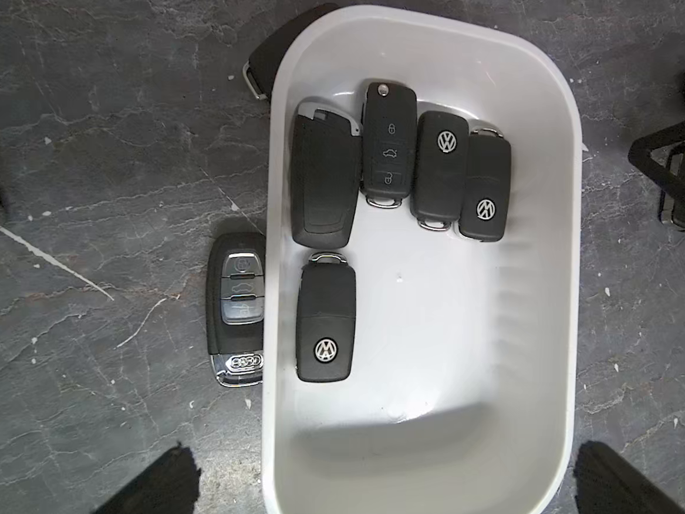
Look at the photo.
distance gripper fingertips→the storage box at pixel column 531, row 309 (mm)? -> 175 millimetres.
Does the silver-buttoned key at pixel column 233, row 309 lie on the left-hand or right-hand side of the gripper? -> Left.
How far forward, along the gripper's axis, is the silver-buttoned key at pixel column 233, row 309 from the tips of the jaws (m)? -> 0.115 metres.
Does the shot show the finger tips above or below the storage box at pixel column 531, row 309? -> Below.
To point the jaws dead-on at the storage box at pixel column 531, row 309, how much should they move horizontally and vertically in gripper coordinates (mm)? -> Right 91 millimetres and down 54 millimetres.
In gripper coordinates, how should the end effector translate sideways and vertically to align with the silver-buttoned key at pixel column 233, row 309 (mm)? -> Left 82 millimetres and down 35 millimetres.
